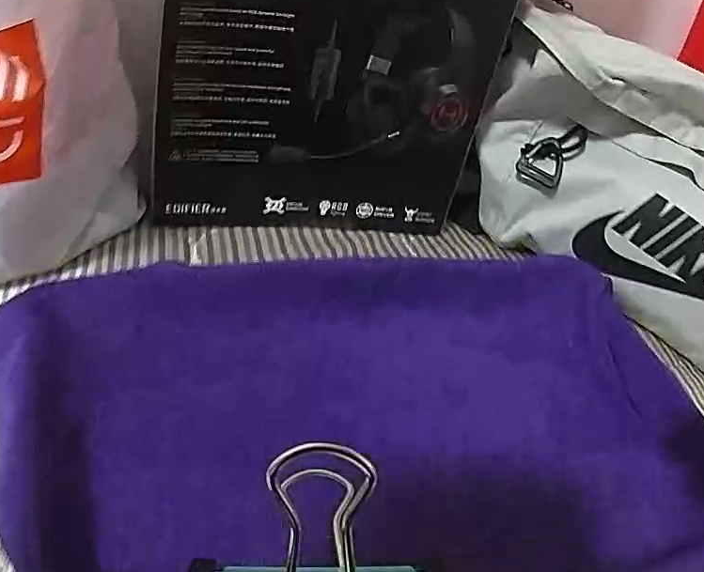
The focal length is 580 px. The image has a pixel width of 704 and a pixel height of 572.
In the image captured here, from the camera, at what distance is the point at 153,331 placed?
0.880 ft

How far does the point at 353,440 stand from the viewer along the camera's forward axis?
25.3cm

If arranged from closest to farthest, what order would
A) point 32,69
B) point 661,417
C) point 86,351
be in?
point 32,69 → point 86,351 → point 661,417

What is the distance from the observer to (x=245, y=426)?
0.808ft

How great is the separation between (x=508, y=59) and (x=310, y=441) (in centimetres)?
29.8

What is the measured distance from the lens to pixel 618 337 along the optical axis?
1.080 ft

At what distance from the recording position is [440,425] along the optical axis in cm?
27.2

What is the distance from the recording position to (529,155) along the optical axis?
394 mm

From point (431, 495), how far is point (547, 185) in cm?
24.8

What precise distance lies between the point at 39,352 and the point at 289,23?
0.737 feet

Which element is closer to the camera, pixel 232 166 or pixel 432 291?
pixel 432 291

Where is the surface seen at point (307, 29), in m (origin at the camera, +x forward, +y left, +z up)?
(0.318, 0.023, 0.154)

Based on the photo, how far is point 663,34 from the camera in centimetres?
46.5

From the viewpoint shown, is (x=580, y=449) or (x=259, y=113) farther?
(x=259, y=113)

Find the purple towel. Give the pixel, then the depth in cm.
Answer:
[326,378], 28.1 cm

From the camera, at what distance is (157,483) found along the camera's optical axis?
0.214 m

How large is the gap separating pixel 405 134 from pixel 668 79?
18.8 centimetres

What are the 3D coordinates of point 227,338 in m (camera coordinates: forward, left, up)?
(0.284, 0.062, -0.026)
